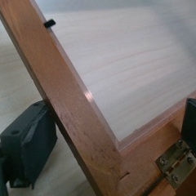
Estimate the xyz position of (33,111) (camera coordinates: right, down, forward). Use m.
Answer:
(-0.028, 0.006, 0.077)

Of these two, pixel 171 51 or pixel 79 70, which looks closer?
pixel 79 70

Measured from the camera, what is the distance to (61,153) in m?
0.121

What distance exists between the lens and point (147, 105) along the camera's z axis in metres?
0.170

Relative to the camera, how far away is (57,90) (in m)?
0.077

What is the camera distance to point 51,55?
0.269 feet

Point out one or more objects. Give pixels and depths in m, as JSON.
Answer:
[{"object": "brass hinge", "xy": [175, 161], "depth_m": 0.078}]

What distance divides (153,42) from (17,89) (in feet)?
0.581

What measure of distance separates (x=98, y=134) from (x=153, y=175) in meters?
0.028

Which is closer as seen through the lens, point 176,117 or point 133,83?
point 176,117

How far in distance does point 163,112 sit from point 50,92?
13.1 centimetres

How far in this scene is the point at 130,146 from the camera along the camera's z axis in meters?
0.078

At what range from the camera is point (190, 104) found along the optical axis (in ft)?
0.277

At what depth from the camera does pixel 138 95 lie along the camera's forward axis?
17.3 cm

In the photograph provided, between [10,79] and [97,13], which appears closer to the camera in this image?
[10,79]

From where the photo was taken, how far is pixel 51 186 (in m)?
0.109

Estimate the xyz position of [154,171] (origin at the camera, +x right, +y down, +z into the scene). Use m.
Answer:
(0.024, 0.031, 0.073)

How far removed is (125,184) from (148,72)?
0.489ft
